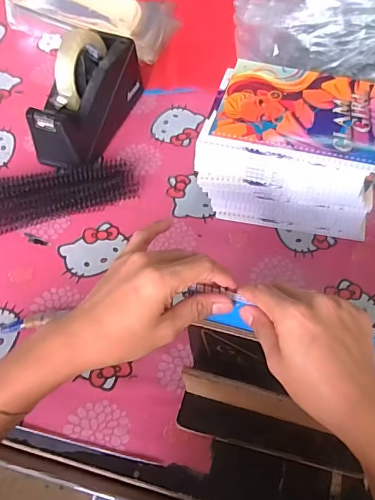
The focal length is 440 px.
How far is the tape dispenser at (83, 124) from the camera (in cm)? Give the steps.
Edge pixels: (132, 41), (41, 164)
True size ≈ 21.3 cm
Apparent size = √((132 − 41)² + (164 − 41)²) = 153 px
Depth = focal length × true size ÷ apparent size = 440 × 21.3 ÷ 153 = 61.3 cm
